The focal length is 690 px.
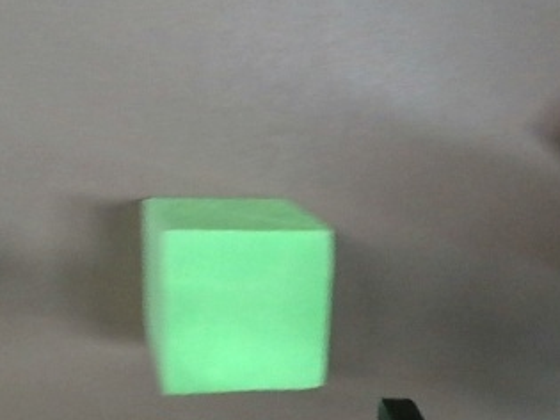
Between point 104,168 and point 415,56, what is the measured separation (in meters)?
0.144

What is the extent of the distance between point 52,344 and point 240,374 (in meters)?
0.093

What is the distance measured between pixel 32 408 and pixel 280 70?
176mm

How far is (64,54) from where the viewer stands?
0.861ft

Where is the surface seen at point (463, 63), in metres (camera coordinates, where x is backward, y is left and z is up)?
(-0.314, -0.082, 0.066)

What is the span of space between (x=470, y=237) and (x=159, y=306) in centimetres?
16.0

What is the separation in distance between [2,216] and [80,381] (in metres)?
0.078

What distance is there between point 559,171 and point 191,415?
20.6 cm

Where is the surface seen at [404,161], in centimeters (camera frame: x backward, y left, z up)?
(-31.4, -5.5, 2.2)

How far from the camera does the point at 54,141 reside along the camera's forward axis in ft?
0.878

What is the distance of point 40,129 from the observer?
265 mm

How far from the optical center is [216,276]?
0.228 m

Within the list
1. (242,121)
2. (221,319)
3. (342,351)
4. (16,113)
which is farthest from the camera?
(342,351)

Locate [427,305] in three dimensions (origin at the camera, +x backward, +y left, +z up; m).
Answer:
(-0.332, -0.068, -0.044)

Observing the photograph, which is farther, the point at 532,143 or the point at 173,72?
the point at 532,143

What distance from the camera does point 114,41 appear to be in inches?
10.52

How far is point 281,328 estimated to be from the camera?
0.782 ft

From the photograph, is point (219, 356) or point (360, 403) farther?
point (360, 403)

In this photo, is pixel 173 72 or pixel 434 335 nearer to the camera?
pixel 173 72

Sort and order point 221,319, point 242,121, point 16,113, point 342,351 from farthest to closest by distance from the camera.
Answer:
point 342,351 > point 242,121 > point 16,113 > point 221,319

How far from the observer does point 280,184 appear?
11.78 inches

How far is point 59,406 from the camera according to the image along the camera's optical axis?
0.948 feet

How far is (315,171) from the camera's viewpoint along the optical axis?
30.3 centimetres
